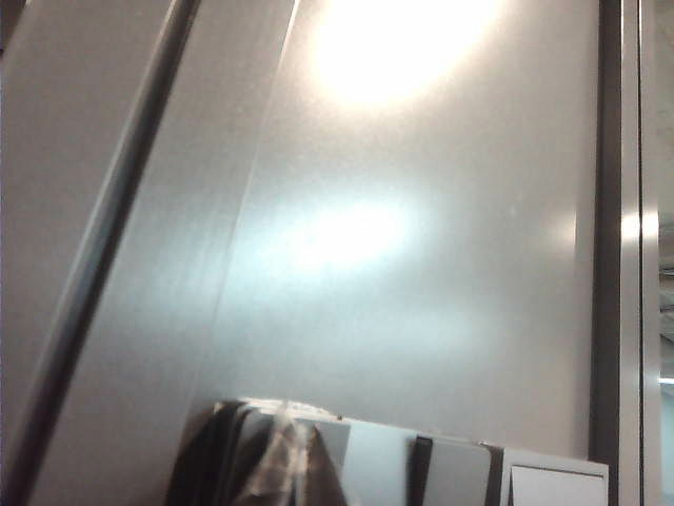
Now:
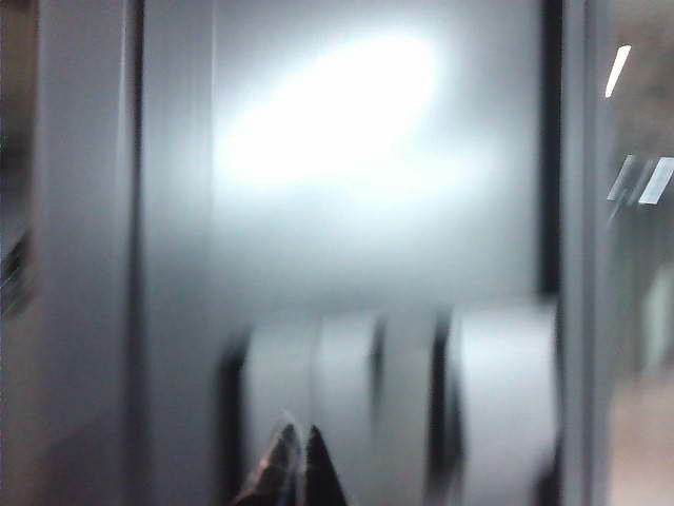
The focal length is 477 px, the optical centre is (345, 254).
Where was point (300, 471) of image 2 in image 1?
on the gripper
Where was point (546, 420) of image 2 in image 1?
out of view
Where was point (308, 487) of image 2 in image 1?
on the gripper
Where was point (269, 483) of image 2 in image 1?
on the gripper
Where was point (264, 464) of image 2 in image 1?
on the gripper
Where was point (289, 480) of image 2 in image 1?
on the gripper
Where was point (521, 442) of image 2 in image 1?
out of view
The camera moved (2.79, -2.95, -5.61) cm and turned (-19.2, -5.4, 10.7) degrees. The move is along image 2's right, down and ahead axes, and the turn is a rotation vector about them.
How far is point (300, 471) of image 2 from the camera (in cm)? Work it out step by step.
Same point in image 1: it moves with the camera, so can't triangulate
Depth ≈ 9.0 cm
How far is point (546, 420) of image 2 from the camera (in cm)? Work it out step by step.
Same point in image 1: out of view, so can't triangulate
Depth ≈ 28.0 cm
